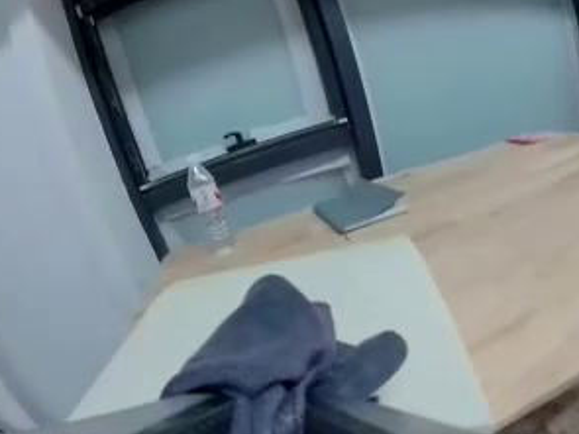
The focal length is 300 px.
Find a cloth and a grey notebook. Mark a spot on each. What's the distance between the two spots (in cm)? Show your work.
Cloth: pixel (275, 356), depth ≈ 10.8 cm
Grey notebook: pixel (362, 205), depth ≈ 61.8 cm
Offset in the image plane ≈ 23.3 cm
Depth offset = 61.8 - 10.8 = 51.0 cm
Straight-line distance = sqrt(offset in the image plane^2 + depth offset^2) = sqrt(23.3^2 + 51.0^2) = 56.1 cm
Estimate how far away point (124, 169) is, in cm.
103.9
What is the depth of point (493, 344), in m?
0.222
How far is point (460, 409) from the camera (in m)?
0.135
